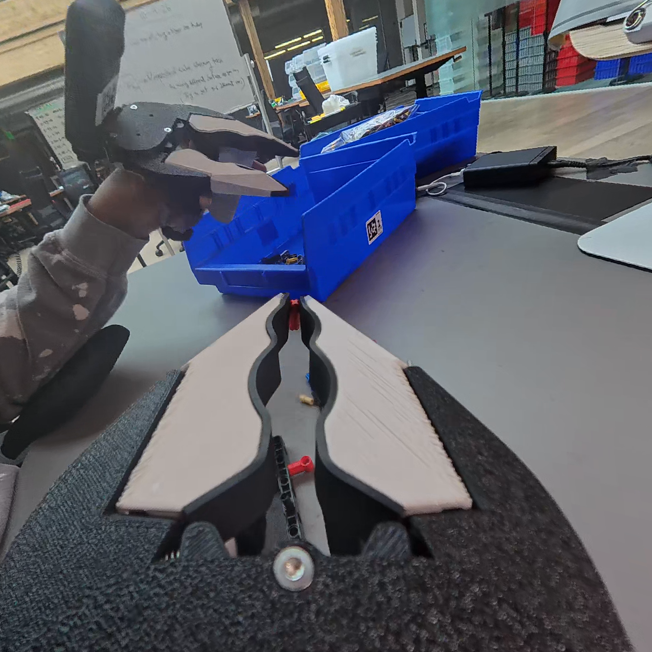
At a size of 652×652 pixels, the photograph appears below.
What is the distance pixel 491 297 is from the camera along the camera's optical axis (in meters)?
0.334

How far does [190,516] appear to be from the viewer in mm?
60

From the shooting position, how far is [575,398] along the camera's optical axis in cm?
22.9

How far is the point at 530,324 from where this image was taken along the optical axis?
29.3cm

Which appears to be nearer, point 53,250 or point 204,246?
point 53,250

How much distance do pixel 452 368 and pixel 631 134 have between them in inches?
124.22

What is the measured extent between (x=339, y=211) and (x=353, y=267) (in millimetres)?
78

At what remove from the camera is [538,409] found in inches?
9.02

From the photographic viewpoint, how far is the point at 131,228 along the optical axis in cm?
35.3

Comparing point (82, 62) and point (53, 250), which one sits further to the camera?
point (53, 250)

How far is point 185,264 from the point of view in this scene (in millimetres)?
685

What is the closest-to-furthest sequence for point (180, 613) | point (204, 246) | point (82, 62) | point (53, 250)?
1. point (180, 613)
2. point (82, 62)
3. point (53, 250)
4. point (204, 246)

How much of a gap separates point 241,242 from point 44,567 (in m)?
0.518

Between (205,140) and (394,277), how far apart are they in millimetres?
234

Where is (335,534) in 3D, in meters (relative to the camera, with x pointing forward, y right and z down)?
(0.194, 0.004, 0.112)

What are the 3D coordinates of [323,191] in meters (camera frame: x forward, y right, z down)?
(0.641, -0.009, -0.234)

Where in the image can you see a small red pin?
(293,314)

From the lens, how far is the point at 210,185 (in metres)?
0.300

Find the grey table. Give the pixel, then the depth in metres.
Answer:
[521, 347], 0.275 metres
